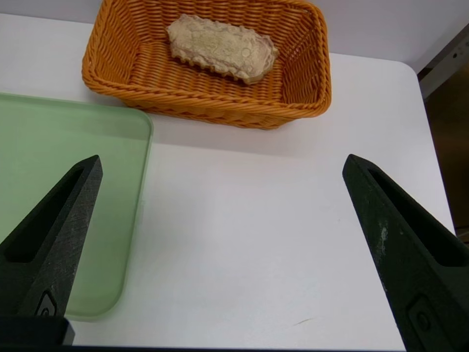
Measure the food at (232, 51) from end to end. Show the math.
Physical span ≈ 15.6 cm
Endpoints: (167, 28), (272, 65)
Apparent span = sqrt((272 - 167)^2 + (65 - 28)^2) = 111 px
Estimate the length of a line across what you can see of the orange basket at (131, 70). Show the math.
Physical span ≈ 29.9 cm
Endpoints: (82, 64), (329, 64)
Apparent span = 329 - 82 = 247 px
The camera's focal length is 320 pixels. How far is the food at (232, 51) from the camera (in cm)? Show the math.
Depth = focal length * physical span / apparent span = 320 * 15.6 / 111 = 45.0 cm
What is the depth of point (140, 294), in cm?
35.1
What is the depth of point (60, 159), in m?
0.41
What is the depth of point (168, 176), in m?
0.41
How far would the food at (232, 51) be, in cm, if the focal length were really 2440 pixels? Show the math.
Depth = focal length * physical span / apparent span = 2440 * 15.6 / 111 = 342.9 cm
